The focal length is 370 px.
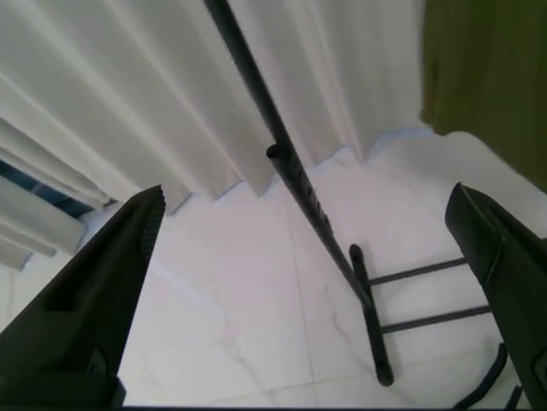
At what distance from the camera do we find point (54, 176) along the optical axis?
1394 mm

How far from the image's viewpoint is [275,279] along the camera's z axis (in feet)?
4.008

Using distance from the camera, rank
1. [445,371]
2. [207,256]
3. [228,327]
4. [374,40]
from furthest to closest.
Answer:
[207,256], [228,327], [374,40], [445,371]

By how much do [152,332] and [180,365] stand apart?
6.93 inches

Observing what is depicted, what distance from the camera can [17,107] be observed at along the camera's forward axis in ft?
3.598

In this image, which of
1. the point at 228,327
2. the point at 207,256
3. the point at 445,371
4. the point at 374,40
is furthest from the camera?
the point at 207,256

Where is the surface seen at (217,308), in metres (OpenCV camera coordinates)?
(-0.189, 0.347, 1.243)

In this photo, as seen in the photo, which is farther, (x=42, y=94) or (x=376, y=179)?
(x=376, y=179)

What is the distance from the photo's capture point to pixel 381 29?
3.333ft

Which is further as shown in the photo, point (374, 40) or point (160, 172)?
point (160, 172)

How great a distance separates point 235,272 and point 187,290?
192mm

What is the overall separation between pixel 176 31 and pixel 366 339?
972 mm

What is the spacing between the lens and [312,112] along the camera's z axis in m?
1.233

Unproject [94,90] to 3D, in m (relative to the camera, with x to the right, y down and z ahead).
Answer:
(-0.528, -0.337, 1.089)

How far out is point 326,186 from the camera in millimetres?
1339

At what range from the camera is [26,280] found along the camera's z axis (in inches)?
65.17

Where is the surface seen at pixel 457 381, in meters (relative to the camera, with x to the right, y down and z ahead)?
(0.453, 0.434, 0.899)

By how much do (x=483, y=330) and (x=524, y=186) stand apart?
44.9 centimetres

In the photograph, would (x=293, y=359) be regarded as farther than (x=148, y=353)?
No

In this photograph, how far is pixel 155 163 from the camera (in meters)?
1.366

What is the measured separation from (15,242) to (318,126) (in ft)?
4.483

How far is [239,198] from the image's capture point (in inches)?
57.35

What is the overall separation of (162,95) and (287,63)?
0.386 meters
